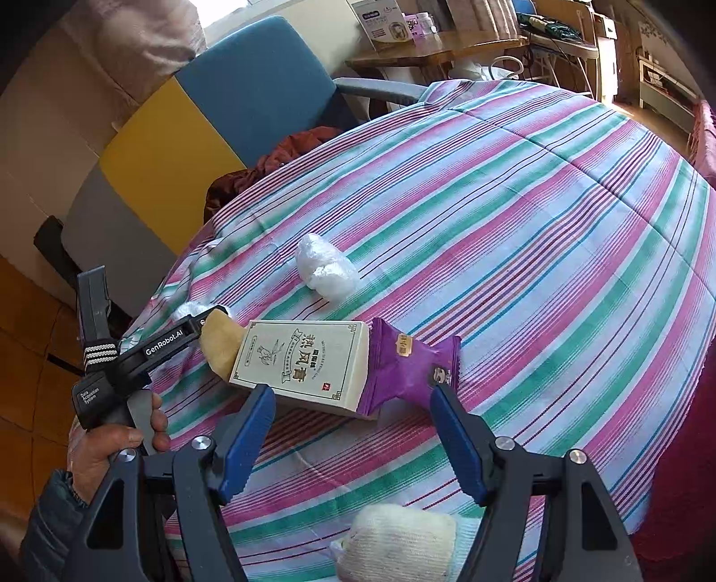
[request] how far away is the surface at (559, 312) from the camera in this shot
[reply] about 15.1 centimeters
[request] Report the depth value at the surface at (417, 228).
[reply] about 23.7 centimeters
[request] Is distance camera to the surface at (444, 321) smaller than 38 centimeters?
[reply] yes
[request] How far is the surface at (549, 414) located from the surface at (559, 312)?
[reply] about 7.1 centimeters
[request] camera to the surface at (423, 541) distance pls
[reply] about 9.5 centimeters
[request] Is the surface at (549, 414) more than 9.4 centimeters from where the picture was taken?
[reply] yes
